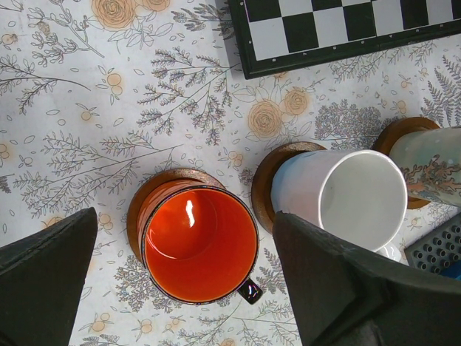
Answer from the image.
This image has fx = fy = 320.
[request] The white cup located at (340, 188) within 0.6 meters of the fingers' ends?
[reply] Yes.
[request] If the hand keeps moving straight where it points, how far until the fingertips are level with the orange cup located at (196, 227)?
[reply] Approx. 0.083 meters.
